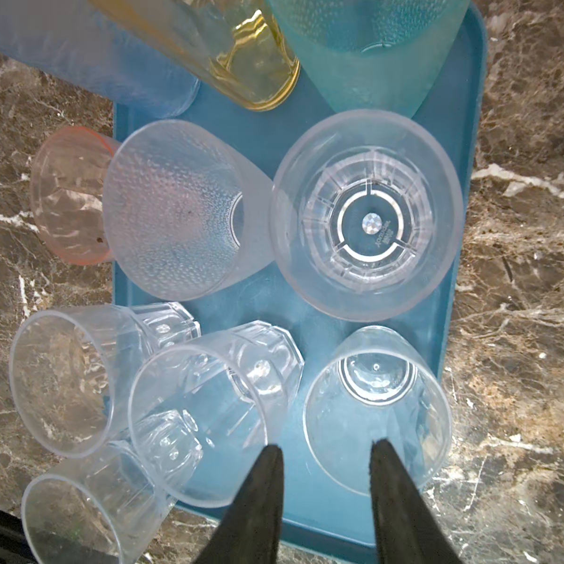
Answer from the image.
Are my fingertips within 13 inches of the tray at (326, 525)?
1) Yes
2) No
1
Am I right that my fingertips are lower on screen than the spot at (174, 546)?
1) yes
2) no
2
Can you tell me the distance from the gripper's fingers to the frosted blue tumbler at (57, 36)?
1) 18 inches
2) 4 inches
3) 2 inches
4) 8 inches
4
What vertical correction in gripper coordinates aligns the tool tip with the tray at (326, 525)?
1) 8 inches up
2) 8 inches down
2
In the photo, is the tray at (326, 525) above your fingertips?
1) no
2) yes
1
